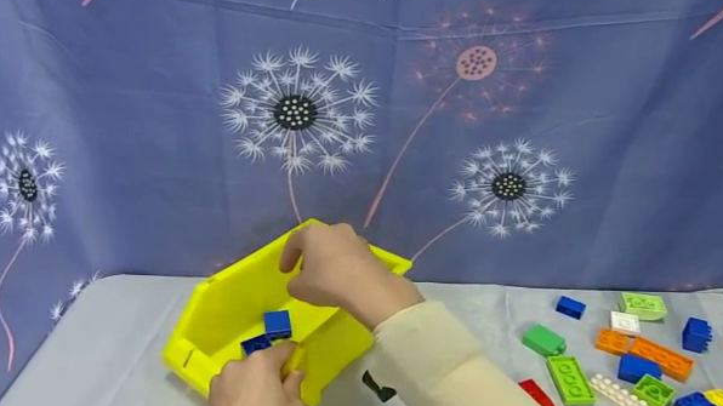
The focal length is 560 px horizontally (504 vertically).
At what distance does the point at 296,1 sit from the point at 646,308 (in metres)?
0.603

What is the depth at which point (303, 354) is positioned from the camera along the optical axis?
0.554m

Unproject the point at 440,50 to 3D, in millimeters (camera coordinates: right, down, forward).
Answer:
(83, -179, 592)

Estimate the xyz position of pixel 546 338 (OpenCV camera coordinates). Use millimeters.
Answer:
(227, 184, 702)

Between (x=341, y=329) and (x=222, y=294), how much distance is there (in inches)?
5.92

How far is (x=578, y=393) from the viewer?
0.628m

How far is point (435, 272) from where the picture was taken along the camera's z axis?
802 millimetres

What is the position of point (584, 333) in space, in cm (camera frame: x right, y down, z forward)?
(27.7, 17.9, 71.0)

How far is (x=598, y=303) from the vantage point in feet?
2.552

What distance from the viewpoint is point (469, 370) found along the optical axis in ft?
1.303

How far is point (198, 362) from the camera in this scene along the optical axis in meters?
0.614

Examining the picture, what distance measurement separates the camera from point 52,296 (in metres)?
0.710

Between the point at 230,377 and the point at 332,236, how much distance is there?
0.155 meters

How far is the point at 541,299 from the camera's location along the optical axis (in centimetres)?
77.0

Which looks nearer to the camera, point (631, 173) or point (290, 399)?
point (290, 399)

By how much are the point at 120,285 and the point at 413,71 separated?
55.4 centimetres

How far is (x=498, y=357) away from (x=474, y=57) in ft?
1.268

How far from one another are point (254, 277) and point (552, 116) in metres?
0.410

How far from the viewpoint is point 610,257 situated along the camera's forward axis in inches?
30.25
